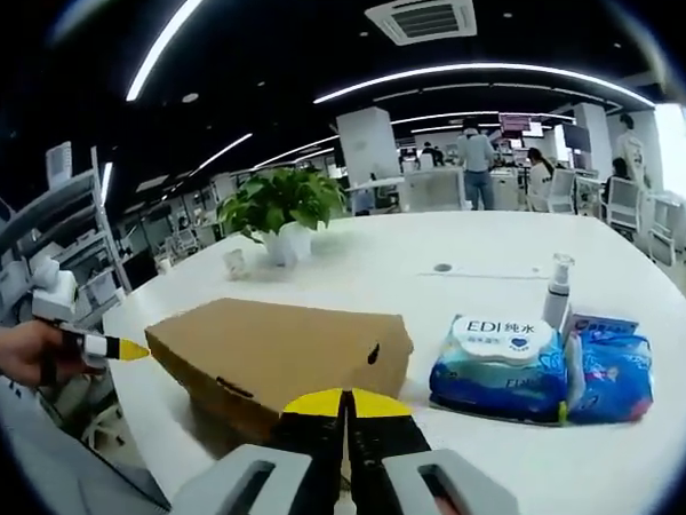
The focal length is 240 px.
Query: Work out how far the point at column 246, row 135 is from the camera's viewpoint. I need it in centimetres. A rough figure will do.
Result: approx. 449 centimetres
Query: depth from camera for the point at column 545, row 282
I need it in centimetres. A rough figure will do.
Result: approx. 34 centimetres
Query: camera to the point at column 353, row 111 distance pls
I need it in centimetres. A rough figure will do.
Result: approx. 488 centimetres
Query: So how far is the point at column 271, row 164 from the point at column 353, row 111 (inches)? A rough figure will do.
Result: approx. 93 inches
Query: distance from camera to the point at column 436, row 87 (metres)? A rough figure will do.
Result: approx. 3.99 metres
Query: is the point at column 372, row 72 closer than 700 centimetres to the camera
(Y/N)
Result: Y
